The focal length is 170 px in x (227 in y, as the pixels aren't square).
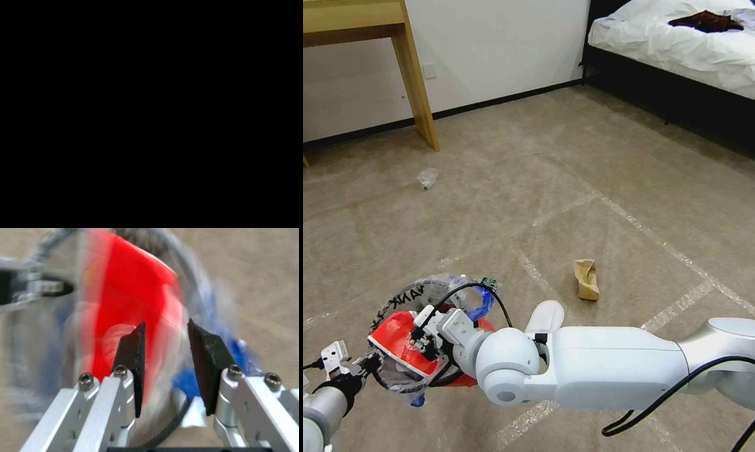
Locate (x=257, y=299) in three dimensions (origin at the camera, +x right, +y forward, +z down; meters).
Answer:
(0.424, 0.660, -0.120)

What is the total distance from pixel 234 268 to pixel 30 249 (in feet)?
2.850

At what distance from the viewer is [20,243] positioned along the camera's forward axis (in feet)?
2.420

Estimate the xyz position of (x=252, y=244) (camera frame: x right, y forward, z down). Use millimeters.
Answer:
(492, 801, -344)

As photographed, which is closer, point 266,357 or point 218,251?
point 266,357

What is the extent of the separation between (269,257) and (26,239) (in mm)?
1090

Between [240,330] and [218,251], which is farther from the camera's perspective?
[218,251]

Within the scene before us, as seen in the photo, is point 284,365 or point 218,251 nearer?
point 284,365

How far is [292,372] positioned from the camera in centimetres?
53.8

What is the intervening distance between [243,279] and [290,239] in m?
0.380

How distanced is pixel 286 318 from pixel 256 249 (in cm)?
30.6

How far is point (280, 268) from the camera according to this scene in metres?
0.741

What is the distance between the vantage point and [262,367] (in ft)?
1.768

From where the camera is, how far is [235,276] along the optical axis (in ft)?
2.316

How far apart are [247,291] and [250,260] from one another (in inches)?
6.30

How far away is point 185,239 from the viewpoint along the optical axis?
79.3 cm

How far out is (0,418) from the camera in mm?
451

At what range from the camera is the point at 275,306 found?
0.650m

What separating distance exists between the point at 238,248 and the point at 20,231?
3.255 feet

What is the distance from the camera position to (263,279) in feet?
2.319

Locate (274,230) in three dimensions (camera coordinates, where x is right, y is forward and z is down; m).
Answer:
(0.644, 0.857, -0.422)
